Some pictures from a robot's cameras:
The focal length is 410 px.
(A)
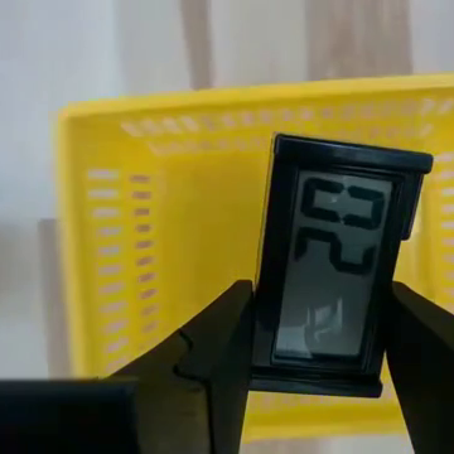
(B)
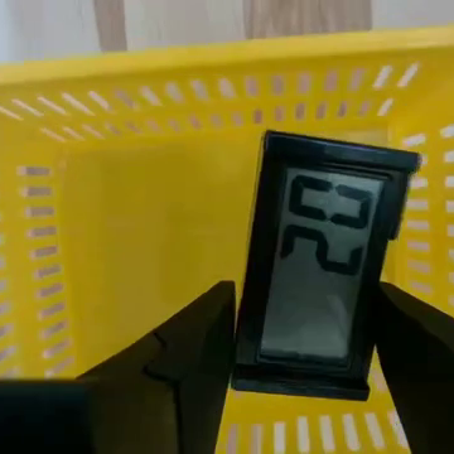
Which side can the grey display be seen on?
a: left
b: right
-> b: right
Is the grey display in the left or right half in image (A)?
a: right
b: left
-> a: right
